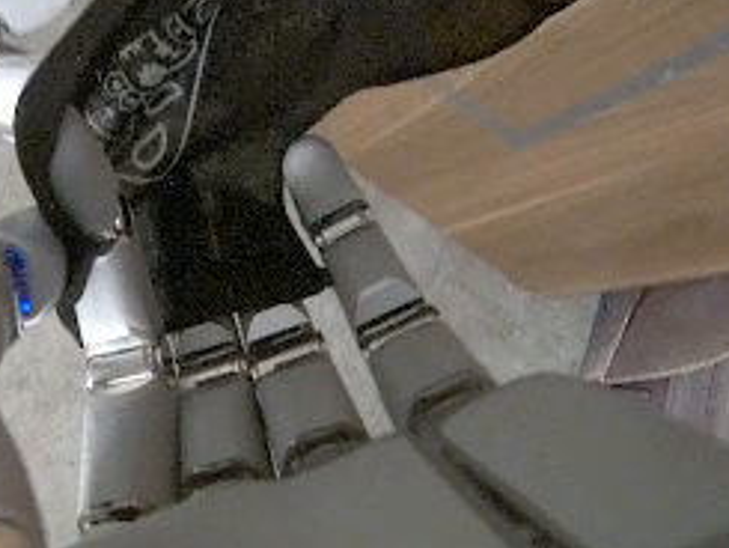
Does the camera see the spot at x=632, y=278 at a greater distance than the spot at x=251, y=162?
Yes.
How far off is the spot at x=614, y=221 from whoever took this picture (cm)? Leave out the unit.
84.6
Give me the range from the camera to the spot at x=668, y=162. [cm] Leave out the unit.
74.3
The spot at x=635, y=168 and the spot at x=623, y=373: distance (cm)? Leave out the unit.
25.0
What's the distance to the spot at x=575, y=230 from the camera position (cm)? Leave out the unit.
88.6
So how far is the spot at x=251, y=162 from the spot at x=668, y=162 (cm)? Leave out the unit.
65.2
